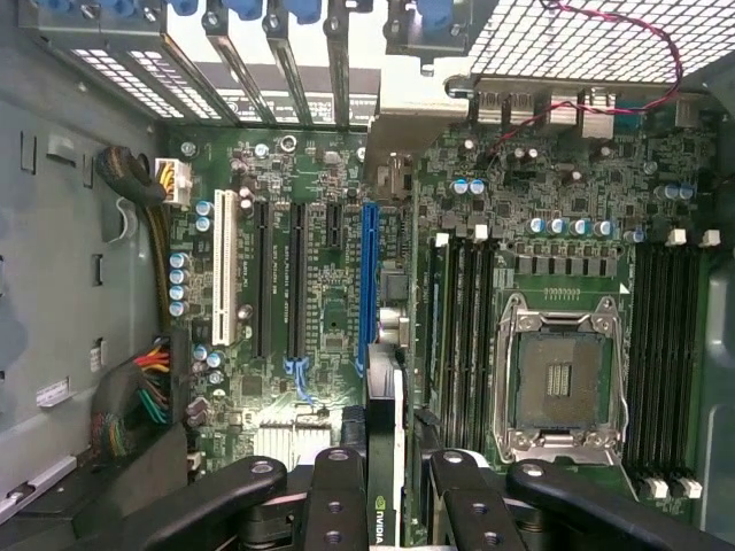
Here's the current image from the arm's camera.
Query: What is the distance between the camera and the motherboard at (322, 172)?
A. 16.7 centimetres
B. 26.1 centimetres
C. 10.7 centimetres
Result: B. 26.1 centimetres
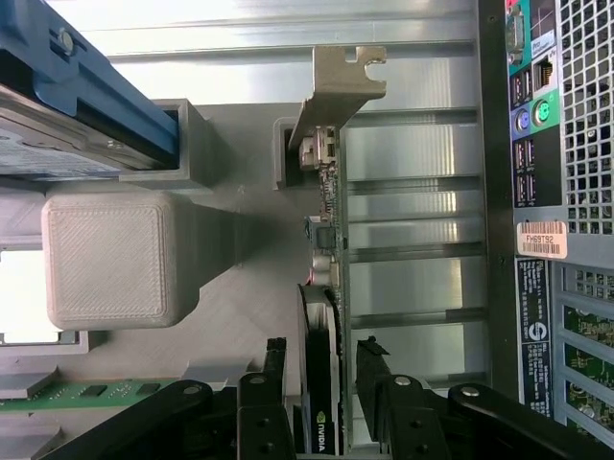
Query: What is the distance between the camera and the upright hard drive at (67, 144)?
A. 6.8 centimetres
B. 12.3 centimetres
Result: B. 12.3 centimetres
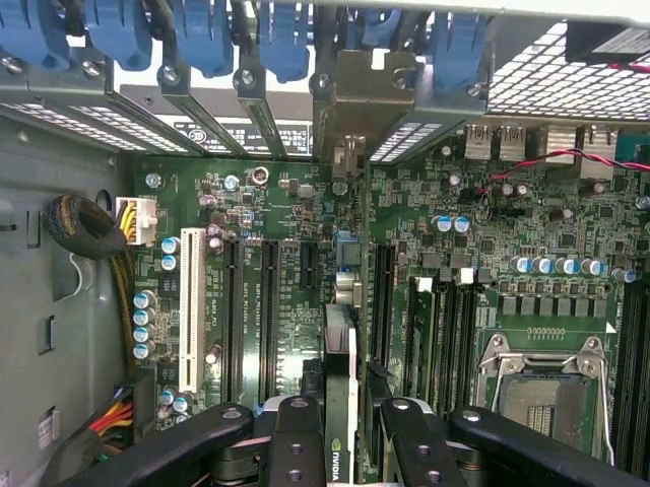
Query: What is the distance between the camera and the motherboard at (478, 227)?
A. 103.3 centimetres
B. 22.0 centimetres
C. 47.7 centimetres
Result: B. 22.0 centimetres
